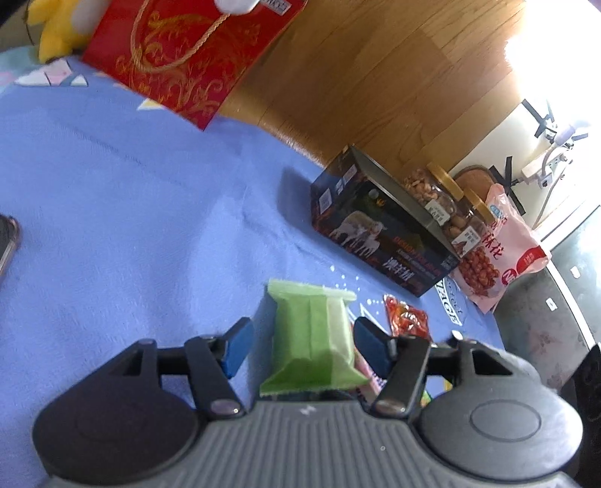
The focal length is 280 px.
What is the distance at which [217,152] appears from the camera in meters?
0.281

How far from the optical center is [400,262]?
0.349 meters

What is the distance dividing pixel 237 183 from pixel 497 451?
28.1 centimetres

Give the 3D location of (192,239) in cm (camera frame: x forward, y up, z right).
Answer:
(18.8, 1.3, -8.2)

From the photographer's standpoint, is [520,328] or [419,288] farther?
[520,328]

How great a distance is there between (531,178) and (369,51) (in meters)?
0.470

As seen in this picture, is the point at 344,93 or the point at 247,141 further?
the point at 344,93

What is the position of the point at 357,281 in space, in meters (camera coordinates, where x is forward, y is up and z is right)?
(0.302, -0.026, 0.054)

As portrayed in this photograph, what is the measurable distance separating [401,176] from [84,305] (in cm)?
55.4

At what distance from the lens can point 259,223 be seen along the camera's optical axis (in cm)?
25.0

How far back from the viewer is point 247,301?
18.8 cm

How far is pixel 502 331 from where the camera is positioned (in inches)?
26.26

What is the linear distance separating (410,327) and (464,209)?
1.007ft

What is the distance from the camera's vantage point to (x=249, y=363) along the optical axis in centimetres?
15.3

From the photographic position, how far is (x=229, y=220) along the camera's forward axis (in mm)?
226

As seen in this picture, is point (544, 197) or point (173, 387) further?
point (544, 197)

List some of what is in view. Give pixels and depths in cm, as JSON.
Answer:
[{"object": "blue bench", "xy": [132, 225], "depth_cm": 15.8}, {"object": "green snack packet", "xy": [314, 340], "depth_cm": 15.7}, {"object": "dark tin box", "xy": [379, 232], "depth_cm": 31.7}]

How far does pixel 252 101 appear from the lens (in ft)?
1.304
